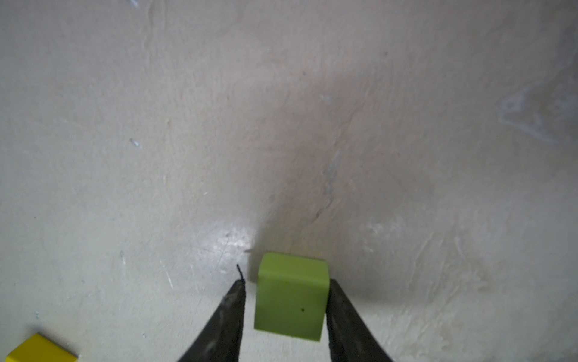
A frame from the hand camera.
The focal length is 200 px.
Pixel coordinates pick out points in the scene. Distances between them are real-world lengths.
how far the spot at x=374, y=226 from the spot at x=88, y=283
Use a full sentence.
Measured in 3D, the distance from the spot at x=374, y=226 to the spot at x=88, y=283 is 6.2 inches.
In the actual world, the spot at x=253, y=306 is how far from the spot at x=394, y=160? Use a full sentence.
The distance separating the spot at x=253, y=306 and the spot at x=394, y=160 is roughly 3.8 inches.
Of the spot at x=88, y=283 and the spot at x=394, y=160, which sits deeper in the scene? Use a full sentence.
Between the spot at x=88, y=283 and the spot at x=394, y=160, the greater distance from the camera belongs to the spot at x=88, y=283.
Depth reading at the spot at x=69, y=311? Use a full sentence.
Measured from the camera, the spot at x=69, y=311 is 4.8 inches away.
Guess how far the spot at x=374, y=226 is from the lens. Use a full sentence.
Looking through the camera, the spot at x=374, y=226 is about 3.6 inches away.
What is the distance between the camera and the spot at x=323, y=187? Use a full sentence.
Relative to the camera, the spot at x=323, y=187 sits at a depth of 3.6 inches.
